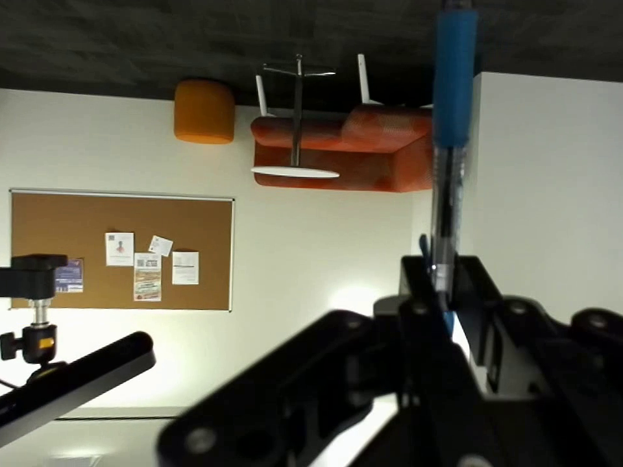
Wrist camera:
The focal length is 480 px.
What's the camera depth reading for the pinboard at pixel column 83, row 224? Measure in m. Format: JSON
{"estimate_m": 4.98}
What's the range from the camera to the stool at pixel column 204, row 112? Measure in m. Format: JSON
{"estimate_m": 4.44}
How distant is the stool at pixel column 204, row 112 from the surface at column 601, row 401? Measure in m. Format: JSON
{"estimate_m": 4.62}
